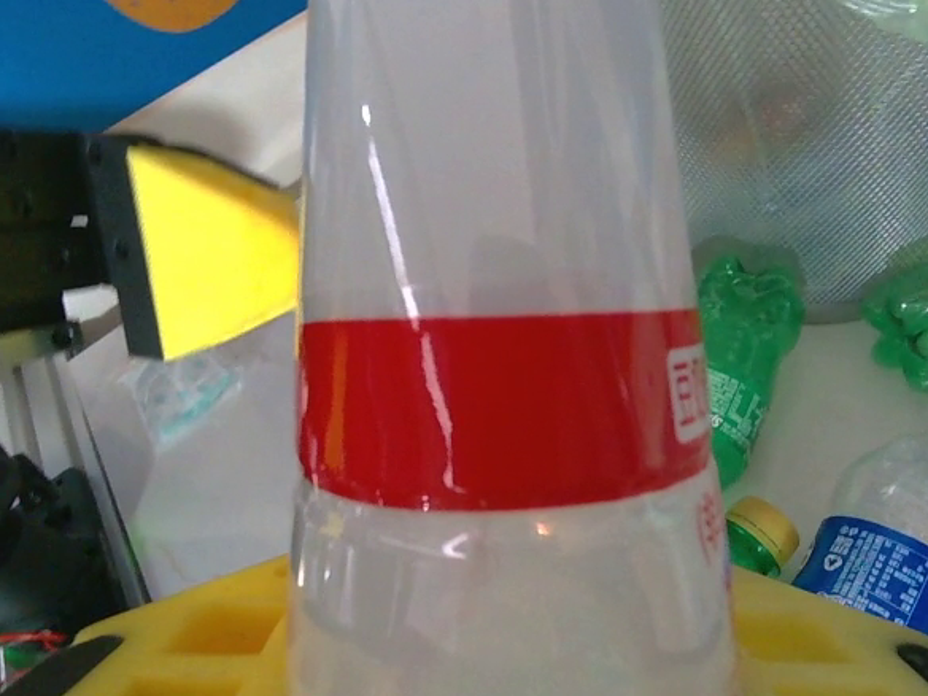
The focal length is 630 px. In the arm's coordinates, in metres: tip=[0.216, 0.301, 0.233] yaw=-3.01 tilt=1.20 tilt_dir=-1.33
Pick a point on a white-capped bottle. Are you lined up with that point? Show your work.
White-capped bottle: at (510, 560)
Going straight down, the gripper lands at: (507, 572)
Gap right in the picture ≈ 0.013 m
Gap up in the picture ≈ -0.018 m
Picture right, in the arm's axes = (cos(yaw), sin(yaw)) = (cos(-3.01), sin(-3.01)) = (-0.991, -0.131)
Picture up, in the arm's axes = (-sin(yaw), cos(yaw)) = (0.131, -0.991)
Move = gap right × picture right + gap up × picture up = 0.013 × (-0.991, -0.131) + (-0.018) × (0.131, -0.991) = (-0.015, 0.016) m
Goal = tip + move = (0.216, 0.301) + (-0.015, 0.016) = (0.201, 0.317) m
Length of the move = √((-0.015)² + 0.016²) = 0.022 m
Lined up (within 0.02 m)? 0.022 ≥ 0.02, so no
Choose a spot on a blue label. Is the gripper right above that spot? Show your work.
Blue label: at (863, 564)
Going straight down, the gripper lands at: (507, 572)
Gap right in the picture ≈ 0.092 m
Gap up in the picture ≈ 0.055 m
Picture right, in the arm's axes = (cos(yaw), sin(yaw)) = (cos(-3.01), sin(-3.01)) = (-0.991, -0.131)
Picture up, in the arm's axes = (-sin(yaw), cos(yaw)) = (0.131, -0.991)
Move = gap right × picture right + gap up × picture up = 0.092 × (-0.991, -0.131) + 0.055 × (0.131, -0.991) = (-0.084, -0.067) m
Goal = tip + move = (0.216, 0.301) + (-0.084, -0.067) = (0.132, 0.234) m
Length of the move = √((-0.084)² + (-0.067)²) = 0.107 m
Lined up (within 0.02 m)? 0.107 ≥ 0.02, so no
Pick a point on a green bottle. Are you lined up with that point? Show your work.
Green bottle: at (750, 310)
Going straight down, the gripper lands at: (507, 572)
Gap right in the picture ≈ 0.083 m
Gap up in the picture ≈ 0.183 m
Picture right, in the arm's axes = (cos(yaw), sin(yaw)) = (cos(-3.01), sin(-3.01)) = (-0.991, -0.131)
Picture up, in the arm's axes = (-sin(yaw), cos(yaw)) = (0.131, -0.991)
Move = gap right × picture right + gap up × picture up = 0.083 × (-0.991, -0.131) + 0.183 × (0.131, -0.991) = (-0.058, -0.192) m
Goal = tip + move = (0.216, 0.301) + (-0.058, -0.192) = (0.158, 0.109) m
Length of the move = √((-0.058)² + (-0.192)²) = 0.201 m
Lined up (within 0.02 m)? 0.201 ≥ 0.02, so no
